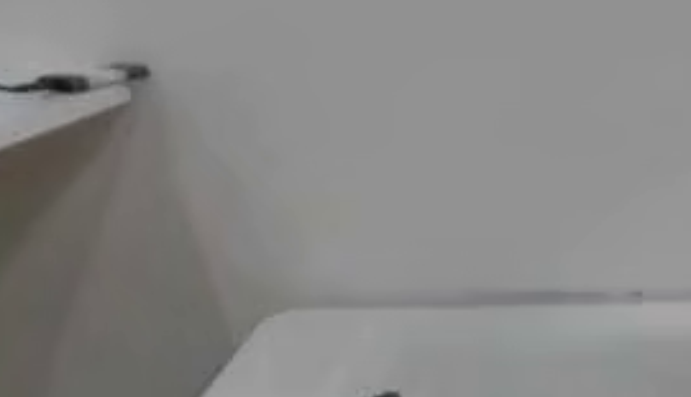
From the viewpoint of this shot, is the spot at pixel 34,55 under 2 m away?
yes
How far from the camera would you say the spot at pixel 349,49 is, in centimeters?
69.6 cm
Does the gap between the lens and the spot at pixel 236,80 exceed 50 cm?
yes
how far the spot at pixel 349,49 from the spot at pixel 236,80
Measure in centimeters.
10.0 cm
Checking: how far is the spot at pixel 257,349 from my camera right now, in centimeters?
70.6 cm
